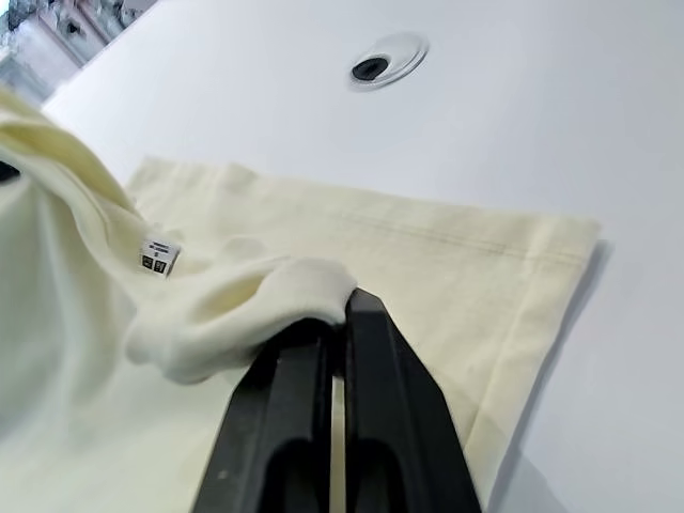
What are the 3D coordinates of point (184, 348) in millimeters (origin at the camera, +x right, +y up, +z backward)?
(-31, -15, -64)

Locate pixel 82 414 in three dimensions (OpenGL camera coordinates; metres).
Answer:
(-0.130, -0.070, -0.162)

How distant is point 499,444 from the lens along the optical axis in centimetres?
10.6

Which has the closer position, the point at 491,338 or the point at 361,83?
the point at 491,338

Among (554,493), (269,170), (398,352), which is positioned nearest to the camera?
(398,352)

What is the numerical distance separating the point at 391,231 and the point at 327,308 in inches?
3.93

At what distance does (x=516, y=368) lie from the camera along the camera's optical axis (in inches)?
4.46

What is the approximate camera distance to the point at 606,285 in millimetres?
121

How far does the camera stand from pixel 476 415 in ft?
0.359

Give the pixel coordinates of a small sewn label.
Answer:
(158, 258)

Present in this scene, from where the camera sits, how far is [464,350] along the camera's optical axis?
0.399 ft

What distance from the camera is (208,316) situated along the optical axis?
0.067 meters

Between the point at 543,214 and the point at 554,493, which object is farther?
the point at 543,214

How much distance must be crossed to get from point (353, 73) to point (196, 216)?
6.31 inches

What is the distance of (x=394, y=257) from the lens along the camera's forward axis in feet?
0.507

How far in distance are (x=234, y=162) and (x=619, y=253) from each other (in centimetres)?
23.4

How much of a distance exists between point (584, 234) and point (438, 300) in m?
0.062

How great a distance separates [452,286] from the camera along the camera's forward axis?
137 millimetres
